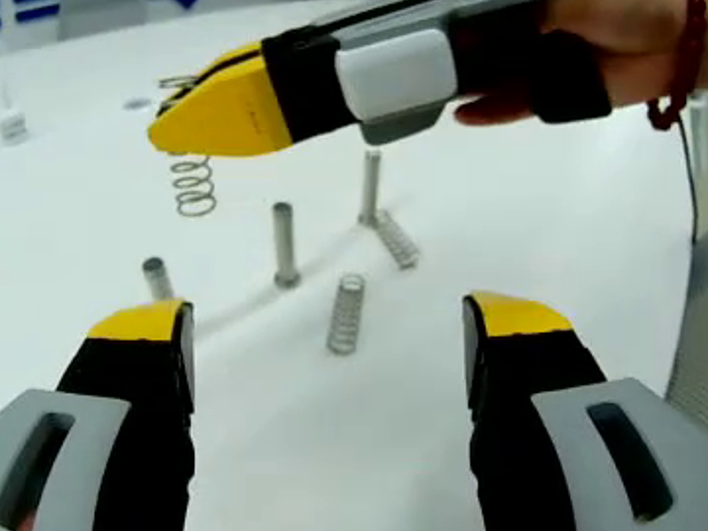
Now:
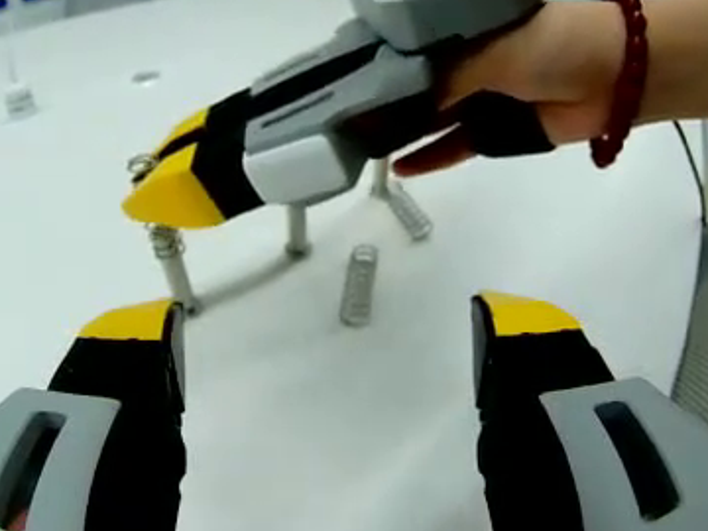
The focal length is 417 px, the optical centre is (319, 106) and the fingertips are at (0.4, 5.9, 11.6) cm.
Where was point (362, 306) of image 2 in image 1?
[349, 335]
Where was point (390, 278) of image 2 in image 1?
[378, 306]
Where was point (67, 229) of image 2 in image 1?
[60, 253]
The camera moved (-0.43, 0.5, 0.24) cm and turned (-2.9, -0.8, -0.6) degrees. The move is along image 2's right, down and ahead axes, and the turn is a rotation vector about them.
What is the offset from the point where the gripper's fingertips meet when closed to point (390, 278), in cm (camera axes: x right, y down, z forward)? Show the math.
Match in image 1: (378, 306)
Lens distortion: too large to triangulate
Estimated depth ≈ 22.5 cm
Right of the camera ≈ 4.1 cm
Down from the camera ≈ 10.0 cm
From the fingertips = (right, down, depth) - fingertips = (4.1, 10.0, 22.5) - (0.4, 5.9, 11.6) = (3.7, 4.1, 10.9) cm
Between the fingers? no
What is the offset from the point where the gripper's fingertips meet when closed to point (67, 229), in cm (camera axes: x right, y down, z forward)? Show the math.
Match in image 1: (60, 253)
Lens distortion: too large to triangulate
Estimated depth ≈ 24.9 cm
Right of the camera ≈ -17.9 cm
Down from the camera ≈ 8.8 cm
From the fingertips = (right, down, depth) - fingertips = (-17.9, 8.8, 24.9) - (0.4, 5.9, 11.6) = (-18.3, 2.9, 13.3) cm
Between the fingers? no
